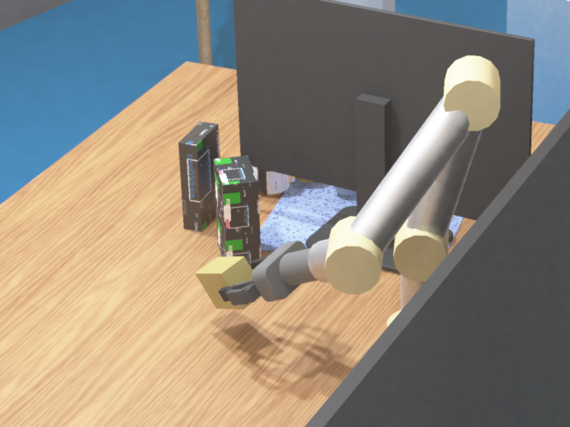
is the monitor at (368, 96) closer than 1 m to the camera nope
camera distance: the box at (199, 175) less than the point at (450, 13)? yep
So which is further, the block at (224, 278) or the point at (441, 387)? The farther one is the block at (224, 278).
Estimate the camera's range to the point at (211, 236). Maybe 3.38 m.
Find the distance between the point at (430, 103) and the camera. I'd say 3.15 m.
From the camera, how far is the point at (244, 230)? Roughly 3.23 m from the viewpoint.
